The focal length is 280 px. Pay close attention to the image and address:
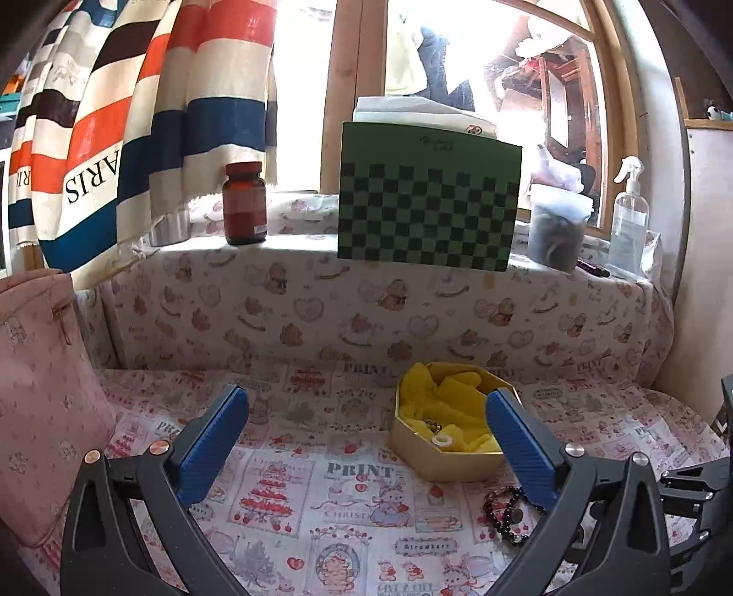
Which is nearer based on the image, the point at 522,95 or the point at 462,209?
the point at 462,209

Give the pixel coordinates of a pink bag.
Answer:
(41, 412)

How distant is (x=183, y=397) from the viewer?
0.276 meters

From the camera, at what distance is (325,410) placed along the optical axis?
273 millimetres

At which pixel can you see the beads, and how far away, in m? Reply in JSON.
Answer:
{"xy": [504, 513], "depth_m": 0.155}

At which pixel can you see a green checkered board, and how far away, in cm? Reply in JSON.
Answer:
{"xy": [425, 201], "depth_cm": 24.1}

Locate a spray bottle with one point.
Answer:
(630, 220)

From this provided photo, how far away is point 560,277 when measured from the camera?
0.939 ft

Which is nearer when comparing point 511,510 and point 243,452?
point 511,510

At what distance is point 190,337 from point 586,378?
1.858 feet

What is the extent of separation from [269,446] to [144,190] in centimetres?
28.6

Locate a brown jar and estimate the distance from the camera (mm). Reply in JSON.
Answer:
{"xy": [244, 204], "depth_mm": 298}

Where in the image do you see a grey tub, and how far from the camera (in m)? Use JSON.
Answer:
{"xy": [556, 226], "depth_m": 0.289}

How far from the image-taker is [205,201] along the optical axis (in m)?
0.377

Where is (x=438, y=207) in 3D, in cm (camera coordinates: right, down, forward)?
(6.9, -9.2, 24.3)

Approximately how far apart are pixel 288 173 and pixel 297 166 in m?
0.019

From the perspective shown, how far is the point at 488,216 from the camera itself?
0.242 meters

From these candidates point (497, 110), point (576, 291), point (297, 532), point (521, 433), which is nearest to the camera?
point (521, 433)

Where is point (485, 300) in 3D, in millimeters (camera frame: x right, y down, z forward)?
(139, -7, 303)

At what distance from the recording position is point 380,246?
0.865 ft

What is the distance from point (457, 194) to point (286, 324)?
238 mm

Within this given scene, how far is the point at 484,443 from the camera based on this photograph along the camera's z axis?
0.209 meters

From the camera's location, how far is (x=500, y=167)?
220mm
